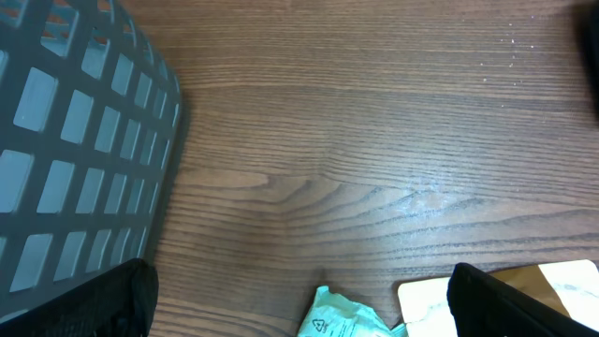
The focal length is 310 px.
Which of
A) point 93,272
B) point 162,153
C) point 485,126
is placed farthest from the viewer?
point 485,126

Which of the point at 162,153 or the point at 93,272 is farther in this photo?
the point at 162,153

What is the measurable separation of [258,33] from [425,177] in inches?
8.51

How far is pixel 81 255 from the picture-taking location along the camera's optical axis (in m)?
0.173

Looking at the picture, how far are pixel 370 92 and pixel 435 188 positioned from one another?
10.5 cm

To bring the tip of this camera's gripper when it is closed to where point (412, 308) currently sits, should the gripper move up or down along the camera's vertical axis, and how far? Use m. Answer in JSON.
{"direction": "down", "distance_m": 0.072}

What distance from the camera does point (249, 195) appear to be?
28.2 centimetres

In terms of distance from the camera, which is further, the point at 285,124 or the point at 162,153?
the point at 285,124

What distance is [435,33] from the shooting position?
0.940 ft

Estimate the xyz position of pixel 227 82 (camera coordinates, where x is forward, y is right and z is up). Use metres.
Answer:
(0.305, -0.073, 0.087)

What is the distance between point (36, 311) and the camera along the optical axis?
0.062 m

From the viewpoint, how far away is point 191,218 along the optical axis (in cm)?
28.6

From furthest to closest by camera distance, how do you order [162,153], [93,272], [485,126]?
[485,126]
[162,153]
[93,272]

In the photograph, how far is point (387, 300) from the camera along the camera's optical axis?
0.252 m

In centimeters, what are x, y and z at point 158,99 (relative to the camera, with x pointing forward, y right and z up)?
(22.8, -10.6, 5.2)

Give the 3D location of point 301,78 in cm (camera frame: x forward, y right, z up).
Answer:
(29.6, 0.2, 8.9)

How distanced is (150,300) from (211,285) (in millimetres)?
190

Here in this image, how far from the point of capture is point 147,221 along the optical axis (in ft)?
0.790

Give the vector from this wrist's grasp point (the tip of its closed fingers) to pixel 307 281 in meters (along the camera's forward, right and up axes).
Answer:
(0.167, 0.007, -0.063)

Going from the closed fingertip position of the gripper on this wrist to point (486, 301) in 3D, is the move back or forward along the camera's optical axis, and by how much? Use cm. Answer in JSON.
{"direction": "back", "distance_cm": 1.9}

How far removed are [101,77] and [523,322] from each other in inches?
8.12

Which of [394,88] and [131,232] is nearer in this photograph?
[131,232]

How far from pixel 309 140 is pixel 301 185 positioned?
1.68 inches

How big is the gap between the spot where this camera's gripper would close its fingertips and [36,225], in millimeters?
132

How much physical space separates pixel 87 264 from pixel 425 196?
25.1 centimetres

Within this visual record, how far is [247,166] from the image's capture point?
11.32 inches

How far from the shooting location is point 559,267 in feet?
0.777
